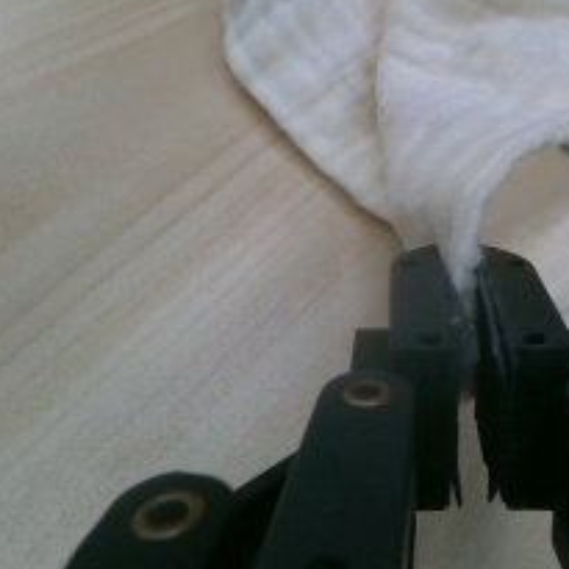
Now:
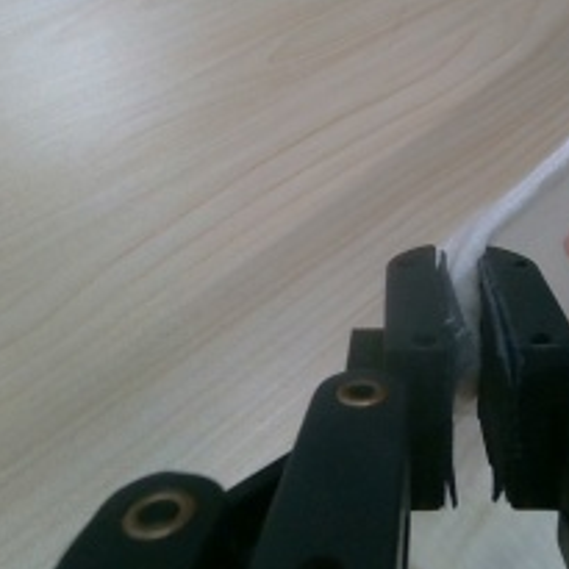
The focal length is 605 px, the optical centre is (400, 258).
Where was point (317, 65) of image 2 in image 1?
out of view
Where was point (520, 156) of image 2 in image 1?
out of view
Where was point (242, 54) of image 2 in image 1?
out of view
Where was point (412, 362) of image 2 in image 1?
on the gripper
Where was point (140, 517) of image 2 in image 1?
on the gripper
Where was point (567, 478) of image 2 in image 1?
on the gripper
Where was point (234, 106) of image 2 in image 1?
out of view
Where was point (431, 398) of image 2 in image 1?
on the gripper
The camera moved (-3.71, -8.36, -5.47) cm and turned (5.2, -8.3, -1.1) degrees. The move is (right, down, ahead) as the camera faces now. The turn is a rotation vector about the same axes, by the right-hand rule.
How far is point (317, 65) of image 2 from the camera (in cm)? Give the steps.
Match in image 1: out of view, so can't triangulate
Depth by eye ~ 29.7 cm
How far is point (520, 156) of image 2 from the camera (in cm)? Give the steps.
Match in image 1: out of view, so can't triangulate
Depth by eye ~ 28.4 cm
